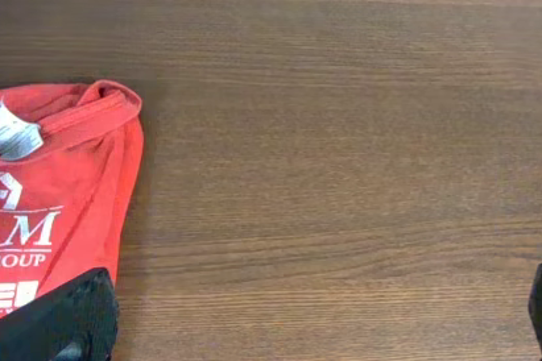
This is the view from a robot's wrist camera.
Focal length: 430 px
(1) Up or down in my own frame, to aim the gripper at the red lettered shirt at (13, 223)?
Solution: down
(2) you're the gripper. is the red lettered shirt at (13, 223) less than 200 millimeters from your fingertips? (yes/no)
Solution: no
